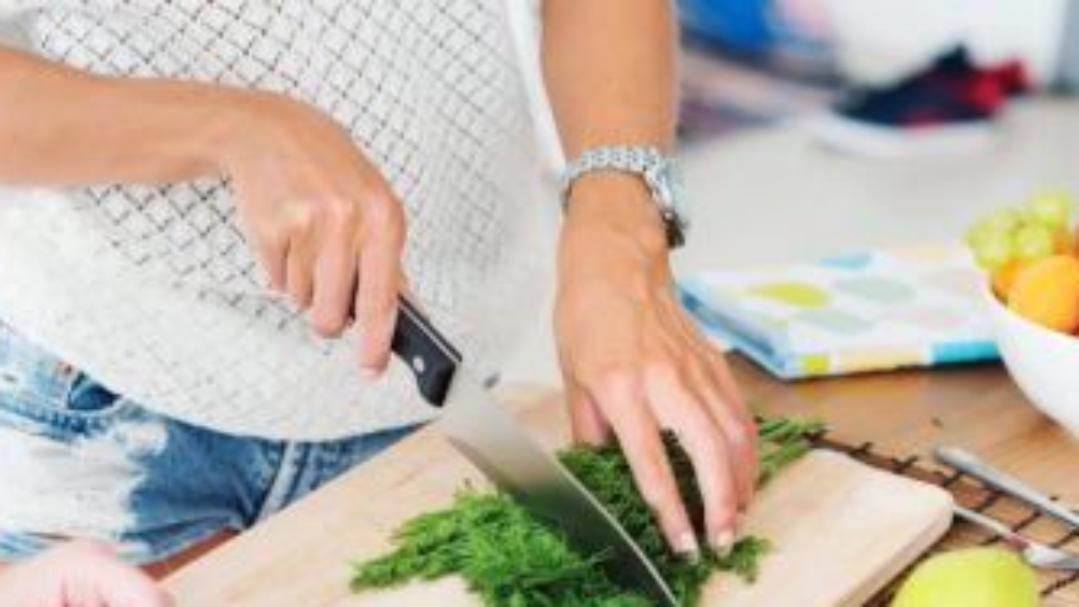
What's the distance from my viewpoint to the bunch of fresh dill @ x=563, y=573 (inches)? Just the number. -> 77.1
